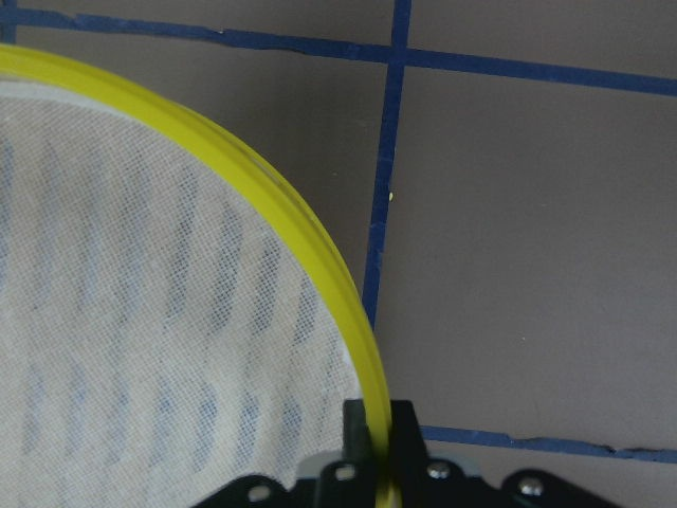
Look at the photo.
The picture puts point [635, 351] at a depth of 31.8 cm.
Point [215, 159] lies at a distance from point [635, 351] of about 30.7 cm.
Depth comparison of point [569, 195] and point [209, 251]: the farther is point [569, 195].
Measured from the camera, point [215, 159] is 12.6 cm away.
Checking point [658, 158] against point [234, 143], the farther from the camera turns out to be point [658, 158].
